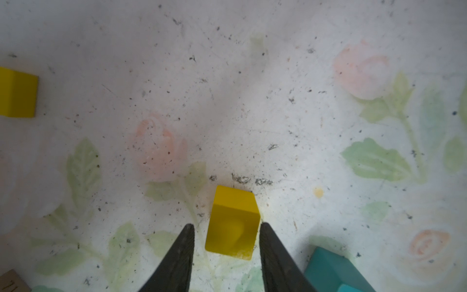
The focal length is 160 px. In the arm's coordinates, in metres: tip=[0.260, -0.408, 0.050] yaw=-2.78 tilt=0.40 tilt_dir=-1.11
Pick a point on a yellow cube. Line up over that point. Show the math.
Yellow cube: pixel (234, 221)
Spot straight below the gripper: (226, 230)
Gap right in the picture ≈ 0.005 m
Gap up in the picture ≈ 0.005 m
Picture right, in the arm's axes = (cos(yaw), sin(yaw)) = (cos(-2.78), sin(-2.78)) = (-0.935, -0.354)
Picture up, in the arm's axes = (-sin(yaw), cos(yaw)) = (0.354, -0.935)
Move = gap right × picture right + gap up × picture up = 0.005 × (-0.935, -0.354) + 0.005 × (0.354, -0.935) = (-0.003, -0.006) m
Goal = tip + move = (0.260, -0.408) + (-0.003, -0.006) = (0.257, -0.414) m
Distance to move = √((-0.003)² + (-0.006)²) = 0.007 m
Lined up to begin with (within 0.02 m)? 0.007 < 0.02, so yes
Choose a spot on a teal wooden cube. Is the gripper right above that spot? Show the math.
Teal wooden cube: pixel (331, 273)
Spot straight below the gripper: (226, 230)
Gap right in the picture ≈ 0.071 m
Gap up in the picture ≈ -0.035 m
Picture right, in the arm's axes = (cos(yaw), sin(yaw)) = (cos(-2.78), sin(-2.78)) = (-0.935, -0.354)
Picture up, in the arm's axes = (-sin(yaw), cos(yaw)) = (0.354, -0.935)
Move = gap right × picture right + gap up × picture up = 0.071 × (-0.935, -0.354) + (-0.035) × (0.354, -0.935) = (-0.079, 0.008) m
Goal = tip + move = (0.260, -0.408) + (-0.079, 0.008) = (0.181, -0.400) m
Distance to move = √((-0.079)² + 0.008²) = 0.079 m
Lined up (within 0.02 m)? 0.079 ≥ 0.02, so no
